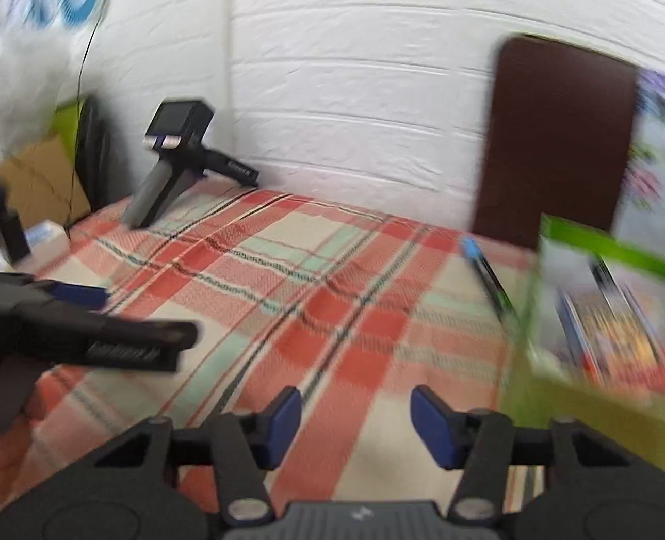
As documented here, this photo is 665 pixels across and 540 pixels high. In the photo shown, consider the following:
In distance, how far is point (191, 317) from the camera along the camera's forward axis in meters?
0.29

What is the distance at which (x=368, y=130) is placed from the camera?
0.47 meters

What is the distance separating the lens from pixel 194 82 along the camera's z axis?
0.55 metres

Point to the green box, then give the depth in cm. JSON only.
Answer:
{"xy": [625, 322], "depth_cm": 19.8}

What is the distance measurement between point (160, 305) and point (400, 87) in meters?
0.36

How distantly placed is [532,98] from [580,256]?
0.599ft

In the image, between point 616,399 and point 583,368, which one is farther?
point 583,368

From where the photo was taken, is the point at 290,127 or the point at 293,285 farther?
the point at 290,127

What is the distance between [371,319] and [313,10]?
406 millimetres

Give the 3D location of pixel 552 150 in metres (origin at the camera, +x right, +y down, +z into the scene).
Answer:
(0.237, -0.138, 0.358)

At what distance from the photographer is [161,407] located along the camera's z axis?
21.8 centimetres

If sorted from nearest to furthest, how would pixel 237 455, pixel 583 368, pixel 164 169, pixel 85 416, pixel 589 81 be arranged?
1. pixel 237 455
2. pixel 583 368
3. pixel 85 416
4. pixel 589 81
5. pixel 164 169

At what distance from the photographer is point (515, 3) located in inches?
12.37

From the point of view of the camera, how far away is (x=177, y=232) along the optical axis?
0.42 m

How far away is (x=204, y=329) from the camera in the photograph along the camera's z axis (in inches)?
11.11

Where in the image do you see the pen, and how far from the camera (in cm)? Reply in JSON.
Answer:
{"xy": [486, 271], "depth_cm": 34.4}

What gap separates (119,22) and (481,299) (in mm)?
803

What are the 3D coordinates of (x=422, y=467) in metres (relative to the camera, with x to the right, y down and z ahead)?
(0.048, 0.107, 0.185)

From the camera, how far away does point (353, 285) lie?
0.34 metres
